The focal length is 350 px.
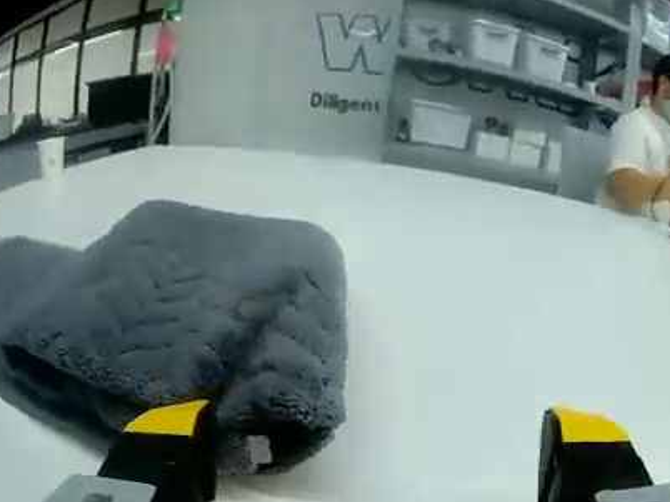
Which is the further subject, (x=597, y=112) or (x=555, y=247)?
(x=597, y=112)

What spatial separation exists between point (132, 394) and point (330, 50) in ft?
8.754

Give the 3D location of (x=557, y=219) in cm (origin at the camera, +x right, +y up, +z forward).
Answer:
(43.9, 6.4, 60.1)

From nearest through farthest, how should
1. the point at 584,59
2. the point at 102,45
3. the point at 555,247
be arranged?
1. the point at 555,247
2. the point at 584,59
3. the point at 102,45

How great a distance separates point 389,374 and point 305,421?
0.313 ft

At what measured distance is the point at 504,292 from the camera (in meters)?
0.303

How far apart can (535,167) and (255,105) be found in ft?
6.725

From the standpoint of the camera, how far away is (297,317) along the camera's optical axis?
155mm

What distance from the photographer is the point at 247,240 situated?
0.203 metres

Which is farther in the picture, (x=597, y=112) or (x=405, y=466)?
(x=597, y=112)

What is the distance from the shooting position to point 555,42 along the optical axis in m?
1.944

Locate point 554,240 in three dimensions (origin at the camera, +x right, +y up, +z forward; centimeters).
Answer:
(33.0, 1.5, 46.2)

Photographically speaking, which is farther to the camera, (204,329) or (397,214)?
(397,214)

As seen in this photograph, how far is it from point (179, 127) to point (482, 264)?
9.042ft

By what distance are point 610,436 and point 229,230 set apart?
213 mm

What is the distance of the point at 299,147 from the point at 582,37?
2.427 metres

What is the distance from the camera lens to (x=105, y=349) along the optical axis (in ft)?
0.398

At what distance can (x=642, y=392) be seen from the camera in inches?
6.54

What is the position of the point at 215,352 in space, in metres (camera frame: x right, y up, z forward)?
(-0.048, -0.040, 0.132)

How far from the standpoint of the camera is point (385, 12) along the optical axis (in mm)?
2141

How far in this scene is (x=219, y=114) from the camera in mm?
2475

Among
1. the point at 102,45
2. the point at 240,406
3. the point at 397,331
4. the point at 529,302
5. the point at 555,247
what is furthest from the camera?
the point at 102,45

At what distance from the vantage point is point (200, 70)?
91.75 inches
